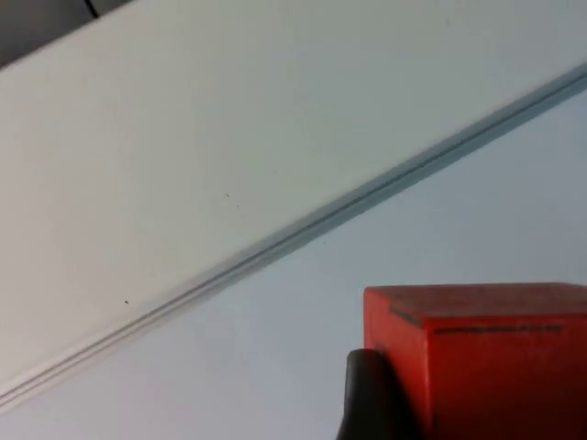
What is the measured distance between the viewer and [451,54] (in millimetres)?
430

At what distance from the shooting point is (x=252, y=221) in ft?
1.314

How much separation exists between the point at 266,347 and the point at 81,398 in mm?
125

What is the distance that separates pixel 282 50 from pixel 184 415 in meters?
0.271

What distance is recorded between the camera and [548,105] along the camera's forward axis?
1.376 ft

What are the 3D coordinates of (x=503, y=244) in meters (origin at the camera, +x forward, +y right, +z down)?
(0.396, 0.145, 0.010)

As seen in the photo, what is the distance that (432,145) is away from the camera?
0.412 metres

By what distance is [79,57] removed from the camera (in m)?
0.424

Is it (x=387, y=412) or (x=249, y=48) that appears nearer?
(x=387, y=412)

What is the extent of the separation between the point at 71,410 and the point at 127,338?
5.7 cm

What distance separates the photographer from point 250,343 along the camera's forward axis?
14.93 inches

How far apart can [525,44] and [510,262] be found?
17.0 centimetres

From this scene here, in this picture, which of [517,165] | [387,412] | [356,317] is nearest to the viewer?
[387,412]

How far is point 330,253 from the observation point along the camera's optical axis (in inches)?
15.48

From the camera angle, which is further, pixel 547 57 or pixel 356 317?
pixel 547 57

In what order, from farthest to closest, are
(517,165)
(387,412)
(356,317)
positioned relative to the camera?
(517,165)
(356,317)
(387,412)

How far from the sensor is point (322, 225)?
39.7 centimetres

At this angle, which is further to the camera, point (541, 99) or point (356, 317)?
point (541, 99)

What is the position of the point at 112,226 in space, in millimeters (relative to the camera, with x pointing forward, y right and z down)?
(398, -130, -2)

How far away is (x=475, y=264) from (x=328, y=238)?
103 millimetres

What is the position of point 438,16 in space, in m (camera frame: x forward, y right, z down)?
(0.436, 0.110, -0.165)

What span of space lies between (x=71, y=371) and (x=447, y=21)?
1.218ft

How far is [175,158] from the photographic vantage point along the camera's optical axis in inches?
16.12
